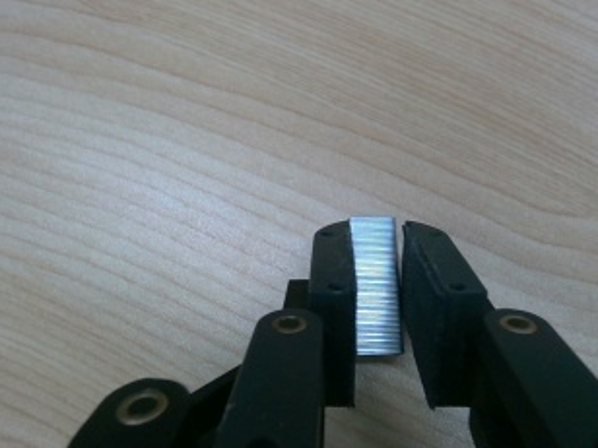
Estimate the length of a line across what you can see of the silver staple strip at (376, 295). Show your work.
Physical size: about 3.0 cm
Opposite edges: (372, 218), (380, 354)
Size in pixels = sqrt((380 - 372)^2 + (354 - 218)^2) = 136 px
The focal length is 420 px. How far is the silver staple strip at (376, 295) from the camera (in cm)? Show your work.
Distance from the camera = focal length * physical size / size in pixels = 420 * 3.0 / 136 = 9.3 cm
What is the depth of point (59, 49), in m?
0.14
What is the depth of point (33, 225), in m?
0.12
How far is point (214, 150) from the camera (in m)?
0.13
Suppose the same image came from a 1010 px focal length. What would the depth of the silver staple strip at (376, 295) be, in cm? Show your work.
Distance from the camera = focal length * physical size / size in pixels = 1010 * 3.0 / 136 = 22.3 cm
